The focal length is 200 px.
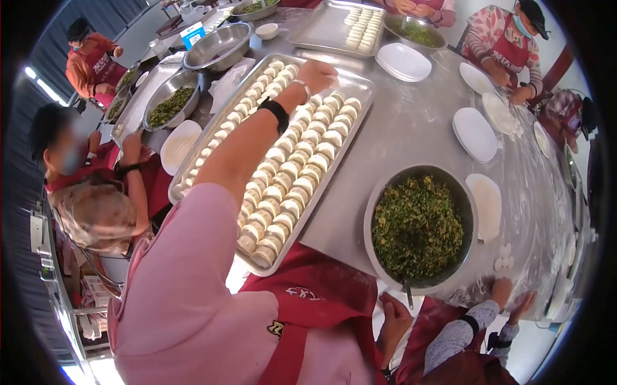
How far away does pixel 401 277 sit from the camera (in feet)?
1.162

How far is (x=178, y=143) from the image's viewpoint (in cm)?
55.2

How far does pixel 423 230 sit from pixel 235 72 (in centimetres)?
73.4

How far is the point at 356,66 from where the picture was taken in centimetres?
59.5

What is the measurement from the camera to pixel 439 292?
37.3 cm

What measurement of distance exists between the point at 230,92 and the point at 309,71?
1.237 feet

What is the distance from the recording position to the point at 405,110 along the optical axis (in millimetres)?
508

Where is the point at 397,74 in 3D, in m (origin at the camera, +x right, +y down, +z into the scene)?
(0.308, -0.362, 0.518)

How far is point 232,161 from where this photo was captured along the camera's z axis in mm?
231

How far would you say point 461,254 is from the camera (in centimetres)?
32.6

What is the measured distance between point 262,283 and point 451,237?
44.7 cm

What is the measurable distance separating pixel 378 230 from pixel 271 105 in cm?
30.8

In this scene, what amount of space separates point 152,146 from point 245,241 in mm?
614

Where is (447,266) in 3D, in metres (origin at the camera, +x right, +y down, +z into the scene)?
(0.331, 0.188, 0.334)

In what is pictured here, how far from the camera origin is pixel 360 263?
1.384ft

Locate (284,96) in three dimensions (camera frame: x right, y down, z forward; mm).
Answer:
(-32, -152, 313)

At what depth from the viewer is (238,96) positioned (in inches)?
22.48

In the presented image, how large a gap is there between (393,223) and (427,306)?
39.5cm
